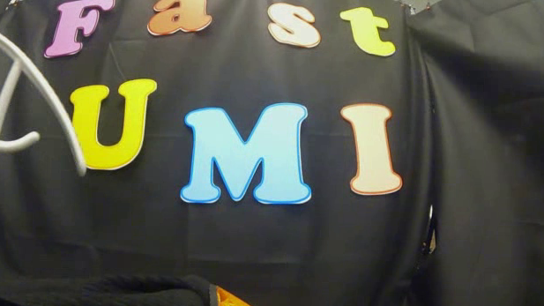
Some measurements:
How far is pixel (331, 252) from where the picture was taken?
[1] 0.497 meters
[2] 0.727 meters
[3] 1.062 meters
[2]
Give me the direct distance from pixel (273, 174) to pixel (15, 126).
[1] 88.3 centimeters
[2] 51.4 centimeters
[1]
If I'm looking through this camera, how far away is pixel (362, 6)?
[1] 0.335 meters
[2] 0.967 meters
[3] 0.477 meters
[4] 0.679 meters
[2]
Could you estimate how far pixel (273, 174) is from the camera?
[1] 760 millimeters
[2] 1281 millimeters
[1]
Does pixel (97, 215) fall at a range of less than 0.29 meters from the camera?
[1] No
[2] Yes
[1]
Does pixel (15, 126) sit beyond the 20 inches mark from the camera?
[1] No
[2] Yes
[2]
